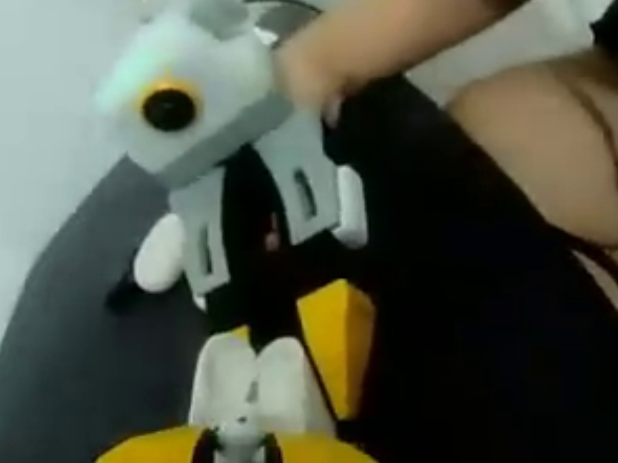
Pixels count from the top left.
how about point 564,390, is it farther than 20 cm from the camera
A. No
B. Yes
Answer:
A
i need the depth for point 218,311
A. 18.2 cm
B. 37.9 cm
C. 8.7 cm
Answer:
A
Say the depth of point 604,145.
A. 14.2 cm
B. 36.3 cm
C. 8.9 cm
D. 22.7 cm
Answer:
D
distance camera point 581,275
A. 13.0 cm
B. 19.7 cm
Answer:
A
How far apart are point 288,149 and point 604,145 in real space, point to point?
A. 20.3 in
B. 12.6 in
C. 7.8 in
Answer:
C
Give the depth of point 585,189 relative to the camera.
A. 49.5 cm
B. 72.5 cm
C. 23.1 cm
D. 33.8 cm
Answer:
C
